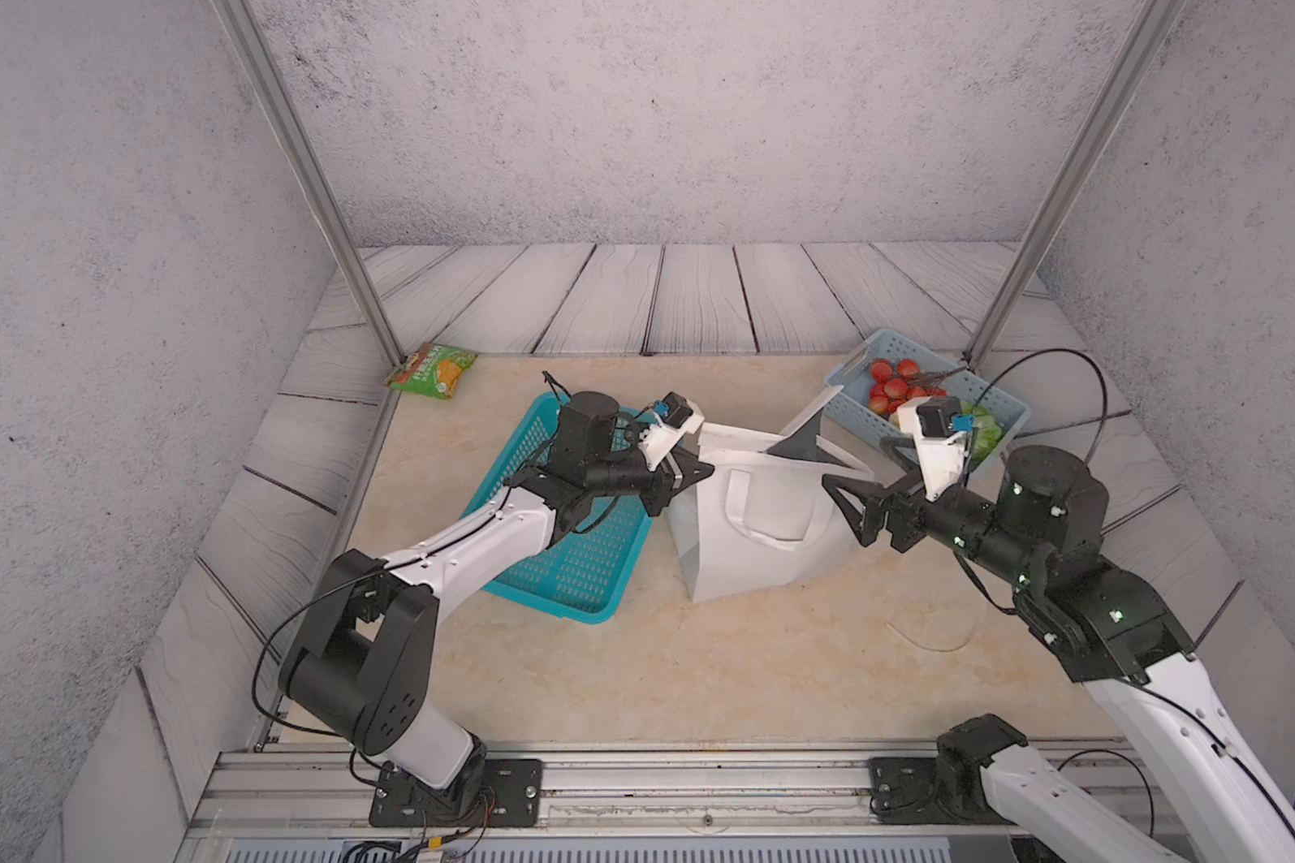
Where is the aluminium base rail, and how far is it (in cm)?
(729, 787), 76.1 cm
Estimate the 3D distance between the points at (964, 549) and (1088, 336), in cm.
62.1
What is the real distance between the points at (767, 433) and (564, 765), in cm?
49.5
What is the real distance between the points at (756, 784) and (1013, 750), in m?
0.30
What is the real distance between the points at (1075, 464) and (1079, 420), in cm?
60.9
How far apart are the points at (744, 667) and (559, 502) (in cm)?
41.1
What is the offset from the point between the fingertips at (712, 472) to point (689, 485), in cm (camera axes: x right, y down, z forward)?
-3.1, 1.4, -1.7
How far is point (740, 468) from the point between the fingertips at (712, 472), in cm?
3.9
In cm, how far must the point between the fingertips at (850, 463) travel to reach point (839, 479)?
5.7
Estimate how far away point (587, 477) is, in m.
0.69
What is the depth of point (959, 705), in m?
0.82
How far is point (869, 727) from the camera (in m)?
0.80
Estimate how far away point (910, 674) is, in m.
0.84
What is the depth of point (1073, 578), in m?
0.49
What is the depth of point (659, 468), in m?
0.73
